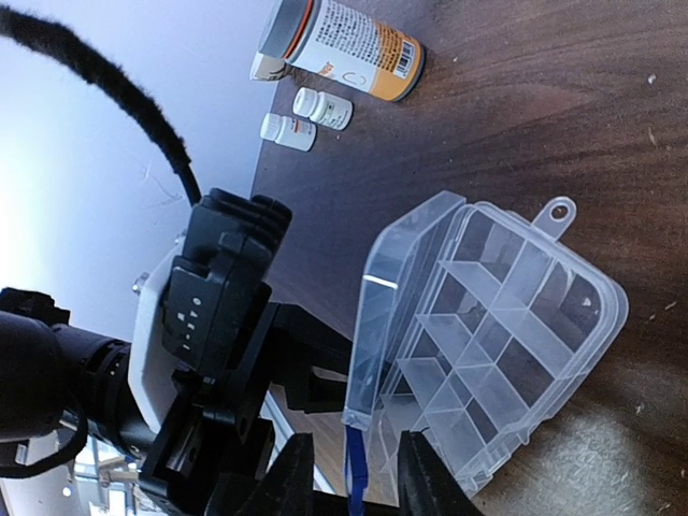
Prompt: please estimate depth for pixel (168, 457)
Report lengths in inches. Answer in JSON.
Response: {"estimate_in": 4}

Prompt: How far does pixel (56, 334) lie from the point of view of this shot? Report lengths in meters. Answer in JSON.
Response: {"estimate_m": 0.15}

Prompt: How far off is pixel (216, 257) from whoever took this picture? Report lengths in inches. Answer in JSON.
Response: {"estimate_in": 3}

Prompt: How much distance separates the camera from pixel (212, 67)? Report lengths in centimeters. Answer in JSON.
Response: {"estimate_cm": 65}

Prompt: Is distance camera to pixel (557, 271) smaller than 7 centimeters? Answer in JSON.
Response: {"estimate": false}

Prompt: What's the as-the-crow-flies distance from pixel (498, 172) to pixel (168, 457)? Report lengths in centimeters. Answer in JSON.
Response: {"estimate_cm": 19}

